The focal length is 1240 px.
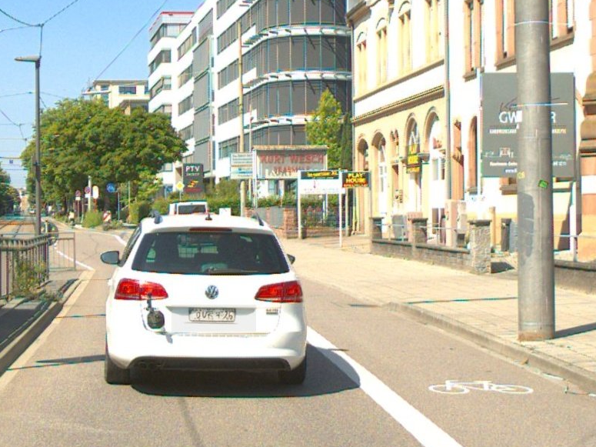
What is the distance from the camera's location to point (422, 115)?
142ft

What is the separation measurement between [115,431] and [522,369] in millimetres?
4962

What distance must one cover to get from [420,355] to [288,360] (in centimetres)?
371

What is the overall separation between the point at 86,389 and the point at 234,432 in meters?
2.12

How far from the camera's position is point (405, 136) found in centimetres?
4647

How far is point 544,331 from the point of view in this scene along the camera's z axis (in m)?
14.3

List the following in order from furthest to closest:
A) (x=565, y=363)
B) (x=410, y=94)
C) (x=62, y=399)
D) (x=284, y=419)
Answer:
(x=410, y=94) → (x=565, y=363) → (x=62, y=399) → (x=284, y=419)

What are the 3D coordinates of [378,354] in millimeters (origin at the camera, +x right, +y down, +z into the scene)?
(828, 1286, 12891)

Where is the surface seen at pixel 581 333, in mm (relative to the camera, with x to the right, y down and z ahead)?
(3080, 1144, 13811)

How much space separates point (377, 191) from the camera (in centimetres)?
5235

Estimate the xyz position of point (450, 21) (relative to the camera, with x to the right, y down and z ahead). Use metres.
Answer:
(4.79, -6.06, 39.53)

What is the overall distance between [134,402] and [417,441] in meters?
2.45

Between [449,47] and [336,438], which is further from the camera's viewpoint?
[449,47]

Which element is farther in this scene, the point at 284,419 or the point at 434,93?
the point at 434,93

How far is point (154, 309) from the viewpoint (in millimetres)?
9267

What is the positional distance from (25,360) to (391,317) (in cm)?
679

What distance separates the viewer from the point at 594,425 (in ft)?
29.4

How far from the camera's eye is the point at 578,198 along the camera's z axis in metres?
28.1

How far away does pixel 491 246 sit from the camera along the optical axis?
95.1 ft

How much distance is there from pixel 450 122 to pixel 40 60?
1699 centimetres

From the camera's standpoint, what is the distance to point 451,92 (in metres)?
39.6

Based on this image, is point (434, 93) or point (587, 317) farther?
point (434, 93)

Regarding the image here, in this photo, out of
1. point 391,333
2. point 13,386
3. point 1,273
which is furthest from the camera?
point 1,273
